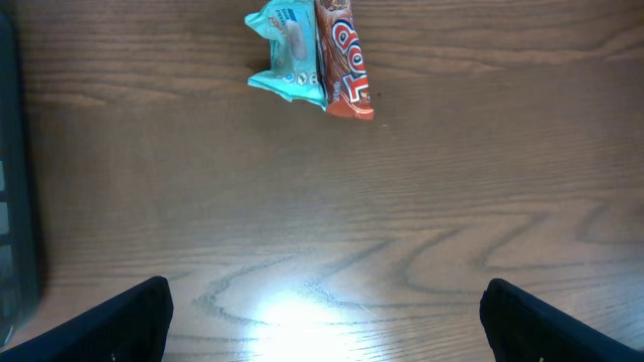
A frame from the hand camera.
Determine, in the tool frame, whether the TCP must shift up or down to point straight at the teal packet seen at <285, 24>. up
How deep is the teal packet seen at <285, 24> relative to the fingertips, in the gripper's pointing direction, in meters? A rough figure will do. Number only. 0.28
